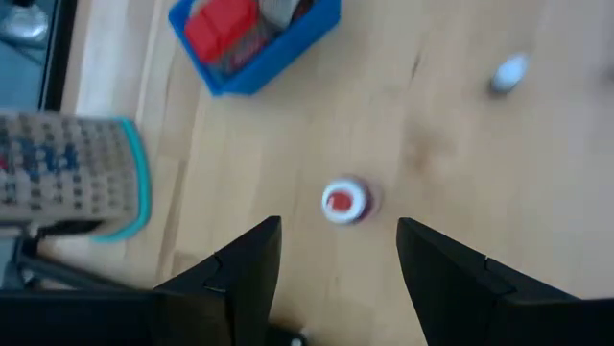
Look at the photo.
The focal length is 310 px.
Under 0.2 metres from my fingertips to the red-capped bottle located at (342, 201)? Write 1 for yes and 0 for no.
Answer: 1
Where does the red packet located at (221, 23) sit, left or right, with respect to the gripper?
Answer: left
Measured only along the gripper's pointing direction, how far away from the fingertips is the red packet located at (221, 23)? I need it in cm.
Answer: 19.0
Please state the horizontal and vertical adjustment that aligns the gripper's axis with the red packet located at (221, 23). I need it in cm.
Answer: left 8.5; up 8.7
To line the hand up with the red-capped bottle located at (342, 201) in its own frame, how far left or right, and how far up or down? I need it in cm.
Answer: right 1.1; down 3.0
